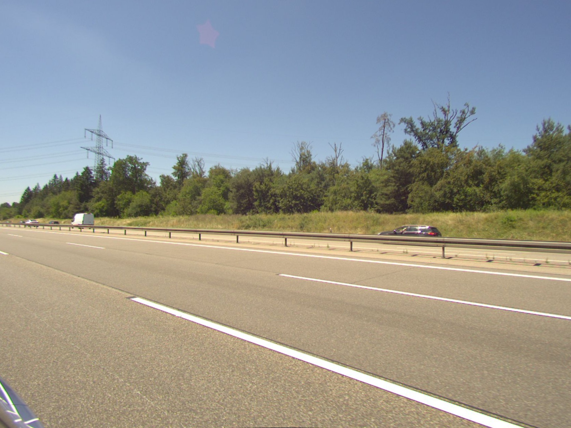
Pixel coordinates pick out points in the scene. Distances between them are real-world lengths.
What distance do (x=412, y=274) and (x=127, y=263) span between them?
8.71m

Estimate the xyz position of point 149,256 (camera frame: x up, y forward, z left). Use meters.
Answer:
(-1.55, 13.17, 5.04)

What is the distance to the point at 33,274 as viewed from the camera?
30.2ft

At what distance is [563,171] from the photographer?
42259 millimetres

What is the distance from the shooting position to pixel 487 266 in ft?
33.3

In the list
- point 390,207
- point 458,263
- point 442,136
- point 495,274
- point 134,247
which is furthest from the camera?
point 442,136

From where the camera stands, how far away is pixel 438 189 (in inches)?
1987

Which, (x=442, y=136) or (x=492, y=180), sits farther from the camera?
(x=442, y=136)

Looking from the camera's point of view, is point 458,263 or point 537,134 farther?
point 537,134

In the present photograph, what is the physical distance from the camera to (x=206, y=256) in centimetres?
1322

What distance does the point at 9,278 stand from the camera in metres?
8.68

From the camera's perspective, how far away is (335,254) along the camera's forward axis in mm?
13825

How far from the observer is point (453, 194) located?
4680 cm

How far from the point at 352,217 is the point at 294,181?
26.3 meters

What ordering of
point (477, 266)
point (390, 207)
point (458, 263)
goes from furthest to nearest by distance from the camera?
point (390, 207) > point (458, 263) > point (477, 266)

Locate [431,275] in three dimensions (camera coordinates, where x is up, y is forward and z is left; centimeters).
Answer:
(-148, 888, -365)

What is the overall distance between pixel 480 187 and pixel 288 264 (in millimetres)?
41952

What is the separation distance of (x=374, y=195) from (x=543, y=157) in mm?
22387

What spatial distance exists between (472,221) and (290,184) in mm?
37789

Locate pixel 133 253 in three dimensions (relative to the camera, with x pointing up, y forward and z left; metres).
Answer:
(-1.58, 14.70, 6.28)

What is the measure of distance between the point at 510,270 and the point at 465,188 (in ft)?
130

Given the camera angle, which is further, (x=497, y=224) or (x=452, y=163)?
(x=452, y=163)

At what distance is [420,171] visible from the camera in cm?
5219
